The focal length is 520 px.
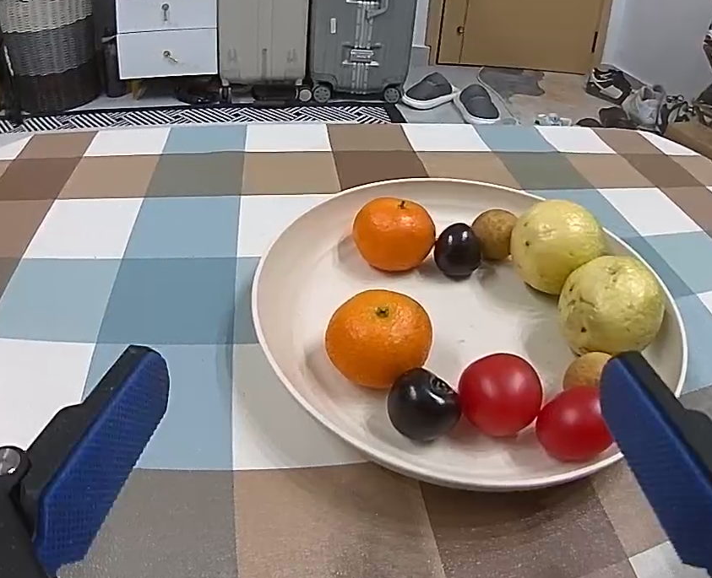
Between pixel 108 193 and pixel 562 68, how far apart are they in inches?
114.05

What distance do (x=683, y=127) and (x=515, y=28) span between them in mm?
1169

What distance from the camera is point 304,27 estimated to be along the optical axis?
1.842 m

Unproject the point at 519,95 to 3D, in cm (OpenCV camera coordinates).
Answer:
(79.4, -92.0, 229.3)

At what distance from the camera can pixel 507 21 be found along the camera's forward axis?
95.36 inches

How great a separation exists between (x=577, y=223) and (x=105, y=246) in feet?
1.016

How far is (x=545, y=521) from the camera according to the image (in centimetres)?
20.4

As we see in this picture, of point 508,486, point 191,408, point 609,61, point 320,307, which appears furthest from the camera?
point 609,61

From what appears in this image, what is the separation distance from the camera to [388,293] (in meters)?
0.252

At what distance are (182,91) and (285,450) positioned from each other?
2.090 meters

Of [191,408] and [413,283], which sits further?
[413,283]

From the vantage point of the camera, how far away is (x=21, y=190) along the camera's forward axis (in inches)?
14.89

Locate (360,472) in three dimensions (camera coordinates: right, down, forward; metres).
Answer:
(0.001, 0.083, 0.225)

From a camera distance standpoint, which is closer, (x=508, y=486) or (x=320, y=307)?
(x=508, y=486)

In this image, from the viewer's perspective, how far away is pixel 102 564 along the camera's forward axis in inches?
6.85

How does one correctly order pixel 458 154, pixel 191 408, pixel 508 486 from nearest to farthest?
pixel 508 486
pixel 191 408
pixel 458 154

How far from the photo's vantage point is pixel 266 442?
0.234 m

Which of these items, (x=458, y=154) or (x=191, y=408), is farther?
(x=458, y=154)

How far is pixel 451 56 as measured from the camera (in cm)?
253.5

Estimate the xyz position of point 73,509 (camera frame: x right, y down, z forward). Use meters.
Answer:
(-0.045, 0.037, 0.069)

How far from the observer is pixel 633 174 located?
483mm

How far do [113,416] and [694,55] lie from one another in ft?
8.877

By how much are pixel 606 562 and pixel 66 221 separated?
1.329 feet
